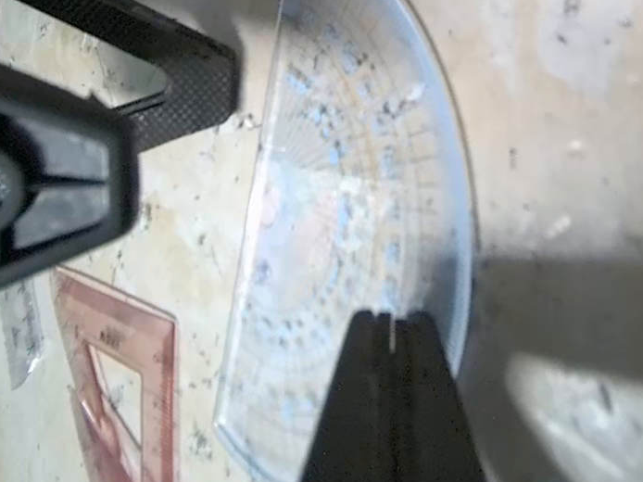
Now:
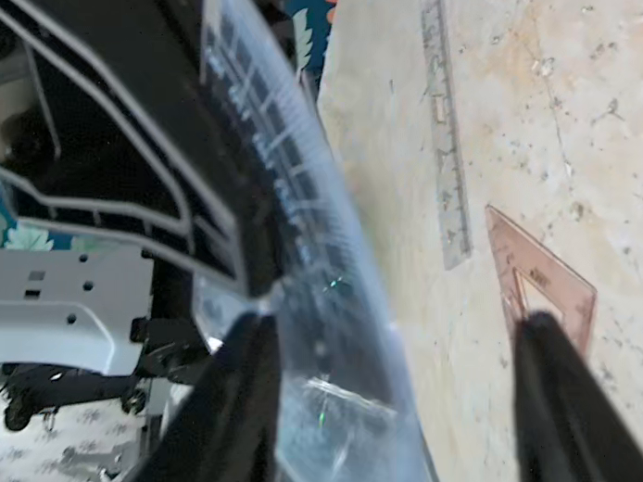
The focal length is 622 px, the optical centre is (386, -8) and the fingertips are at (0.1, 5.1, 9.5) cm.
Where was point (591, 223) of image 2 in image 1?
[161, 223]
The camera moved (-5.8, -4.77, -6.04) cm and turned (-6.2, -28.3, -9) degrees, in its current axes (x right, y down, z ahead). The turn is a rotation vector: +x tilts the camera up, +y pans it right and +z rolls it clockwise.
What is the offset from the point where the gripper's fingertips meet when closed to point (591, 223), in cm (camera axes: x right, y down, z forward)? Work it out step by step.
In image 1: (161, 223)
Lens distortion: small
With the camera's turn undone = (161, 223) rotated by (6.2, 28.3, 9) degrees = (454, 126)
Shift in x = 454 - 591 = -137 px
Pixels from centre = 454 - 386 = 68 px
Depth = (focal length * move right - pixels from centre * move ahead) / shift = (622 * (-5.8) - 68 * (-6.04)) / (-137) = (-3607.6 - (-410.72)) / (-137) = -3196.88 / (-137) = 23.3 cm
Right of the camera: about 7.7 cm
Down from the camera: about 8.1 cm
From the fingertips = (right, down, depth) - fingertips = (7.7, 8.1, 23.3) - (0.1, 5.1, 9.5) = (7.6, 3.0, 13.8) cm
Between the fingers? no
